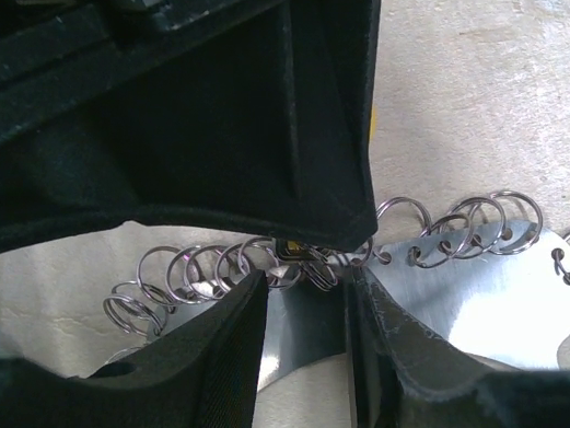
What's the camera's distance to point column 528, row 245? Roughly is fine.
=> 15 cm
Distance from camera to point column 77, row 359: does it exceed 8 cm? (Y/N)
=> Y
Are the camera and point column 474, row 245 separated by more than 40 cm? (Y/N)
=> N
